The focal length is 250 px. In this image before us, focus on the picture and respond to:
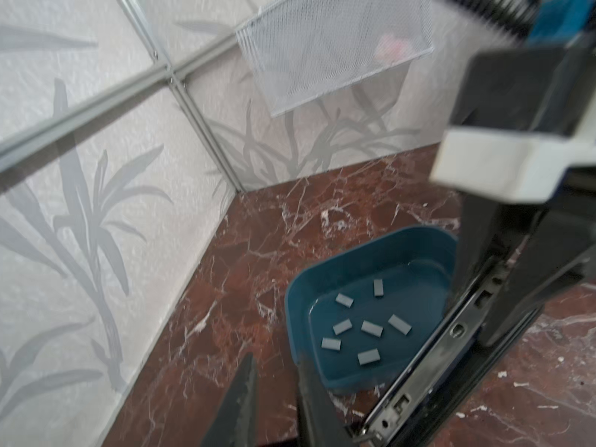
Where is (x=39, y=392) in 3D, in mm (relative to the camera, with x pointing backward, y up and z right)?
(-353, -244, -400)

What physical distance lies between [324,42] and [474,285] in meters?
0.52

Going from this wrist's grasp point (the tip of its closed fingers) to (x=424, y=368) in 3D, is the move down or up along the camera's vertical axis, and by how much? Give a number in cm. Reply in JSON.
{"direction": "down", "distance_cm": 3.3}

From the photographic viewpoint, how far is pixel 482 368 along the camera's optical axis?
164 millimetres

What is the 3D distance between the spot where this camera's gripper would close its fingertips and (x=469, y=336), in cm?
13.0

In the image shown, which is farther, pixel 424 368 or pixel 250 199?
pixel 250 199

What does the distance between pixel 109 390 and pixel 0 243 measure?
0.30 metres

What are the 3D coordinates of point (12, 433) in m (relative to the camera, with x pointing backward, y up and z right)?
(-0.322, -0.279, -0.406)

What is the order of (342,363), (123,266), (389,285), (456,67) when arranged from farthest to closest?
(456,67)
(123,266)
(389,285)
(342,363)

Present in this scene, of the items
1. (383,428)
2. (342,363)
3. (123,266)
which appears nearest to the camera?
(383,428)

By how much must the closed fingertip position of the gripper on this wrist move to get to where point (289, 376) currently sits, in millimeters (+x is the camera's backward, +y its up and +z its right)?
(-266, -154, -4)

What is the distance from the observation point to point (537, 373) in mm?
281

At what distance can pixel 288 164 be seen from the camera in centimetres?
81.3

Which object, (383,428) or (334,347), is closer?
(383,428)

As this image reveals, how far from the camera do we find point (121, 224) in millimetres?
508

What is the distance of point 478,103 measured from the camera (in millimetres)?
97

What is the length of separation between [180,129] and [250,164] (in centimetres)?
23.8

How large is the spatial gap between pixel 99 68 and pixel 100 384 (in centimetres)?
59.8

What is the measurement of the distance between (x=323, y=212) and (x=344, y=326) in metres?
0.27

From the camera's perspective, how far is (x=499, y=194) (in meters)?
0.09

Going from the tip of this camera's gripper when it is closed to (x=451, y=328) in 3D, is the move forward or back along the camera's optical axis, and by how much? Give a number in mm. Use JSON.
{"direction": "forward", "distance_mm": 71}

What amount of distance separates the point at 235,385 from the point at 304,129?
72.2cm

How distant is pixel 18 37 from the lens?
1.259 feet

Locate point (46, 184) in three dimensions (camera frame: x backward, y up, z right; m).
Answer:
(-0.396, 0.064, -0.438)

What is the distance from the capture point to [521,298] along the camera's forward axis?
145mm

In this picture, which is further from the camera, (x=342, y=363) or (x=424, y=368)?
(x=342, y=363)

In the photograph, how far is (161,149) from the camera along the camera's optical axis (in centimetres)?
62.8
